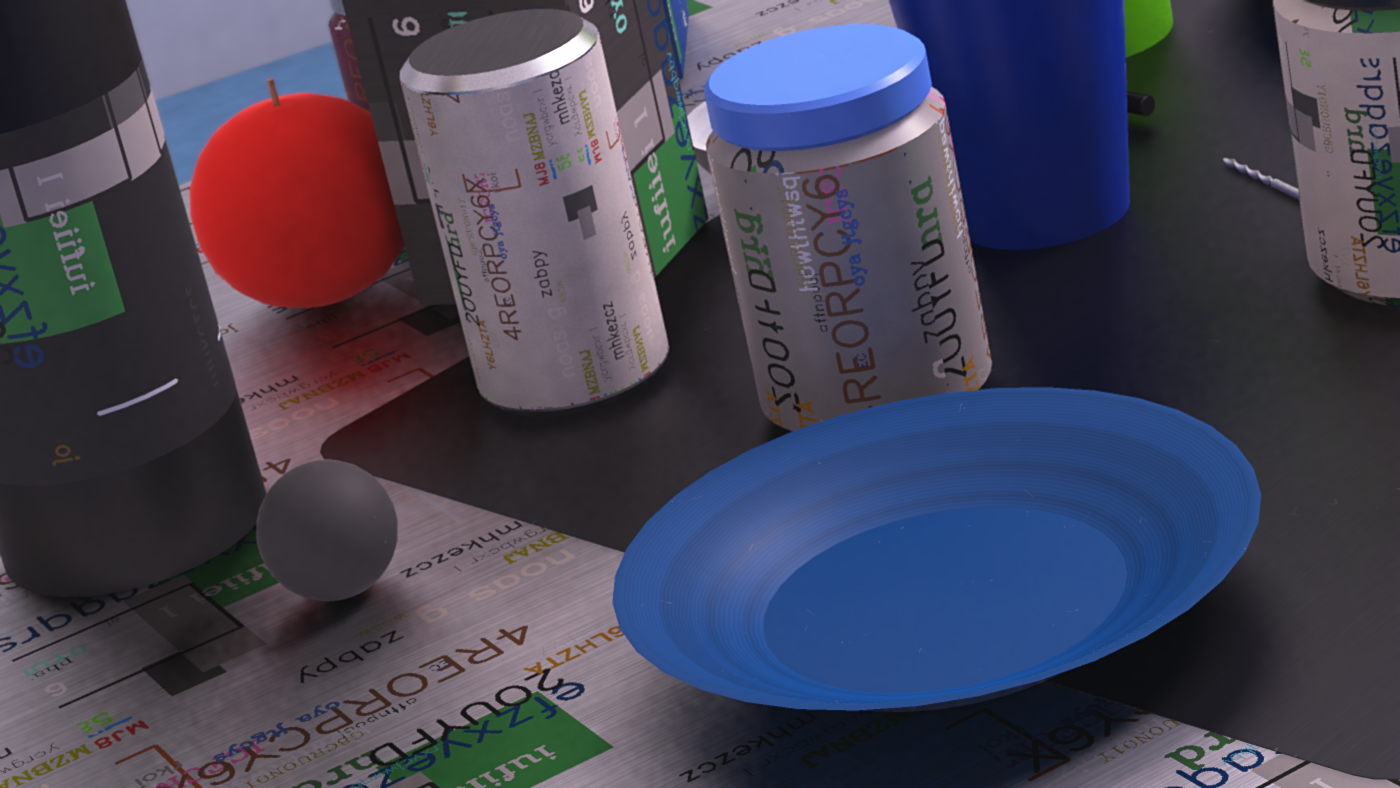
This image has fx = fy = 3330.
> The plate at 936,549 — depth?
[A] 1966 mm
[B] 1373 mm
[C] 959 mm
[C]
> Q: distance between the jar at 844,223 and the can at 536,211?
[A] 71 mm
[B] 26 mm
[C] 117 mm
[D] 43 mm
[C]
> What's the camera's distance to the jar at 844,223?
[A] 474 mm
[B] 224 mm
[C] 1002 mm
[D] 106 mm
[C]
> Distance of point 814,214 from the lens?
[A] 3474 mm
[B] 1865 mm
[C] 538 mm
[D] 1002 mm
[D]
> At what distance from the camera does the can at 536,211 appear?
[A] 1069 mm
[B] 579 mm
[A]
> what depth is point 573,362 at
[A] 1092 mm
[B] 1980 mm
[A]
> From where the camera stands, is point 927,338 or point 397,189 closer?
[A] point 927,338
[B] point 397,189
[A]
